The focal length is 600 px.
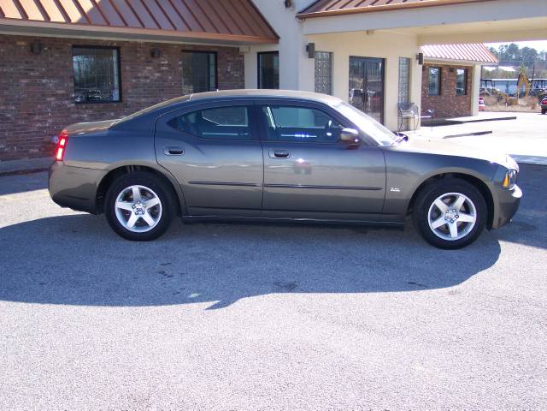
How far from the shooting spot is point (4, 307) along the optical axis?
185 inches

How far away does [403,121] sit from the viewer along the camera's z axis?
1966cm

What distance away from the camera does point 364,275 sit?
552cm

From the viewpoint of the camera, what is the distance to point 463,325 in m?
4.41

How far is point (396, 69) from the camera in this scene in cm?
1891

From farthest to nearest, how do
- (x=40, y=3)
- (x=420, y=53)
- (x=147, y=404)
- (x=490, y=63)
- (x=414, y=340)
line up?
(x=490, y=63) → (x=420, y=53) → (x=40, y=3) → (x=414, y=340) → (x=147, y=404)

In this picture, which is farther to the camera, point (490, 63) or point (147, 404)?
point (490, 63)

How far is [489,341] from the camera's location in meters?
4.16

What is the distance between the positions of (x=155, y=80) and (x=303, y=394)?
12.1 m

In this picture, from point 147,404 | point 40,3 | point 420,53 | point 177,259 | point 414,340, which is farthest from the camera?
point 420,53

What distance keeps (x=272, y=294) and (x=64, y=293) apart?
1749mm

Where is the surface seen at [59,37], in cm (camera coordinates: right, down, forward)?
(-452, -355, 1263)

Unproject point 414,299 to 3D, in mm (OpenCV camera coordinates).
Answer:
(1162, 773, 4941)

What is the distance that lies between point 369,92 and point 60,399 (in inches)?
625

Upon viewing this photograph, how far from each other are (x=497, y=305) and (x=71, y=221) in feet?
16.9

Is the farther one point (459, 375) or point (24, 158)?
point (24, 158)

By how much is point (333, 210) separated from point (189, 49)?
9.93m

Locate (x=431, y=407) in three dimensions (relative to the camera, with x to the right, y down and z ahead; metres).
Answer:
(0.88, 1.12, 3.34)

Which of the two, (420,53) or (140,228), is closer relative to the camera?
(140,228)

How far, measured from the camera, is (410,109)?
64.0 ft

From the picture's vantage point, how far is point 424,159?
6.18m

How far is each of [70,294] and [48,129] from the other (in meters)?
8.75

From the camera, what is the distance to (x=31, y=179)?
10469mm
